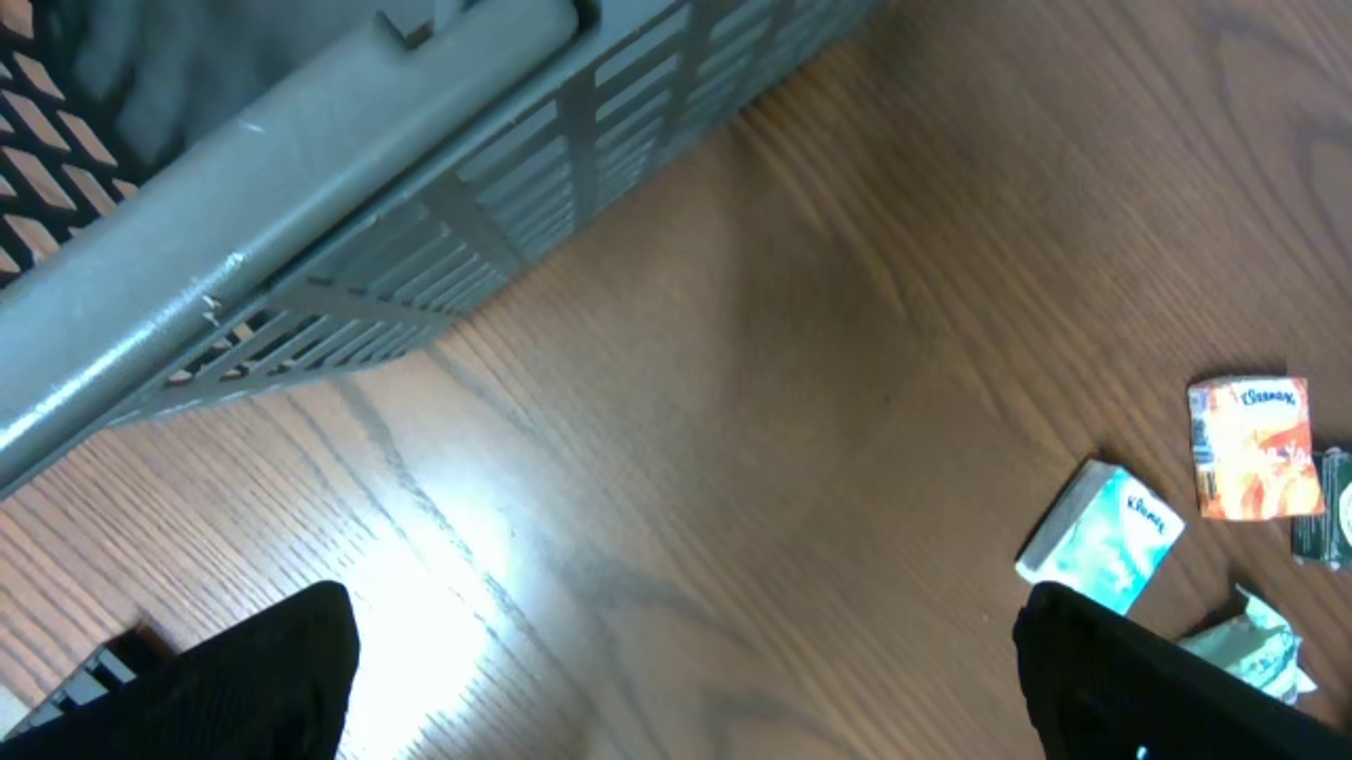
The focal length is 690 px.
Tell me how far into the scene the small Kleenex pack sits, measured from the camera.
347 millimeters
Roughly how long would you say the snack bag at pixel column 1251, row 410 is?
73 millimeters
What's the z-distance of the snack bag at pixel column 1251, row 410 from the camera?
353 millimeters
